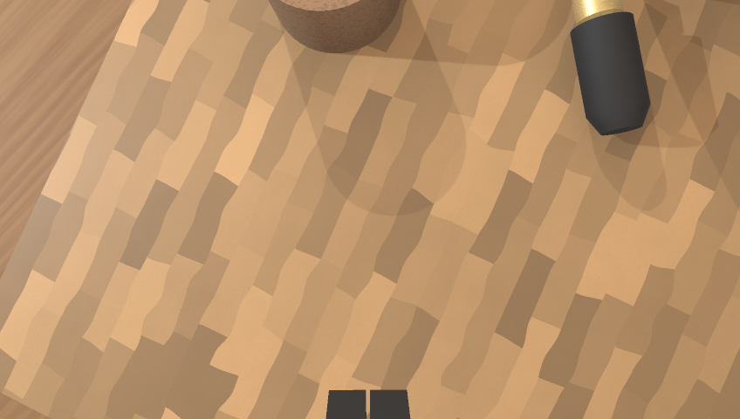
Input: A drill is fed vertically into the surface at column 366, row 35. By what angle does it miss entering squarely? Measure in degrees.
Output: 90
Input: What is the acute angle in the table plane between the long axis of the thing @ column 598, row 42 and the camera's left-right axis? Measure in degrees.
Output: 81
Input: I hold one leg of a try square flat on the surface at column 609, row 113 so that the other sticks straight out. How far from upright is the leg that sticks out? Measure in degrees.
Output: 46
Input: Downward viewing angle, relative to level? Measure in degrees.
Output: 86
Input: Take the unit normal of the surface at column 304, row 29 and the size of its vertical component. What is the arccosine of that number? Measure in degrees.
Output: 90
